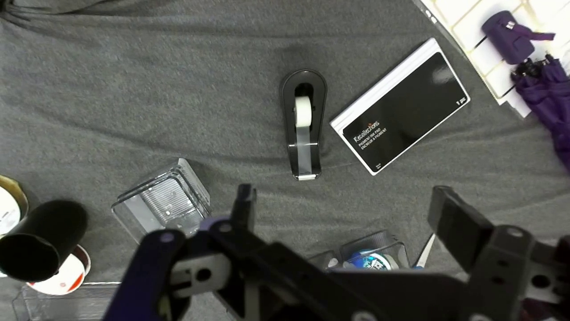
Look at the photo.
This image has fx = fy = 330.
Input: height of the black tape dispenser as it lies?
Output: 0.064 m
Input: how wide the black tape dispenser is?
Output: 0.053 m
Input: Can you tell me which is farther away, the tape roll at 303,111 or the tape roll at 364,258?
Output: the tape roll at 364,258
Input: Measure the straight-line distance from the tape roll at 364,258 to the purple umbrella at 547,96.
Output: 0.388 m
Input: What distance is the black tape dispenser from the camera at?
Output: 0.457 m
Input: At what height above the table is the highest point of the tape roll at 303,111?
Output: 0.060 m
